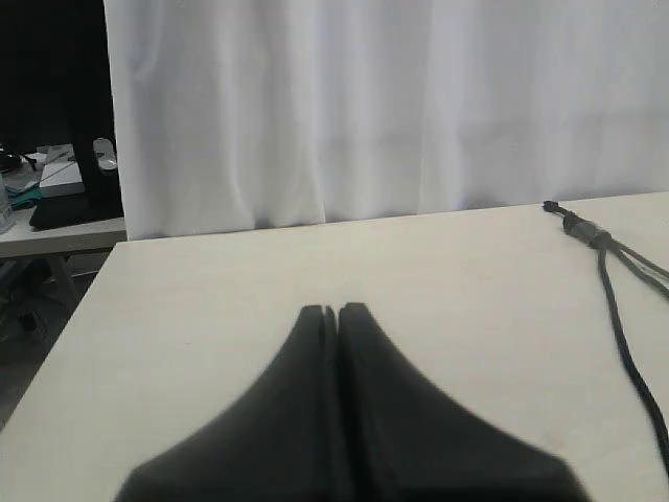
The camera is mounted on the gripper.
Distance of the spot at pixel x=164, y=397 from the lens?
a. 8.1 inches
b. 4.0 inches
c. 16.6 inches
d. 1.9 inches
c. 16.6 inches

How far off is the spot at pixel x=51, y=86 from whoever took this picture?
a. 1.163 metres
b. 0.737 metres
b. 0.737 metres

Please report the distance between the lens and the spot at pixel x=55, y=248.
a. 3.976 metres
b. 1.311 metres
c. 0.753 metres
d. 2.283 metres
c. 0.753 metres

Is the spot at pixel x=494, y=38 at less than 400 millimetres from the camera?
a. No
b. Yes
a. No

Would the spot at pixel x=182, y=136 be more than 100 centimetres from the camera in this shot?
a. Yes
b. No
b. No

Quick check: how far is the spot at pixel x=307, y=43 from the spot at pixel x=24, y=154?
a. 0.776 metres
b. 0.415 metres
a. 0.776 metres

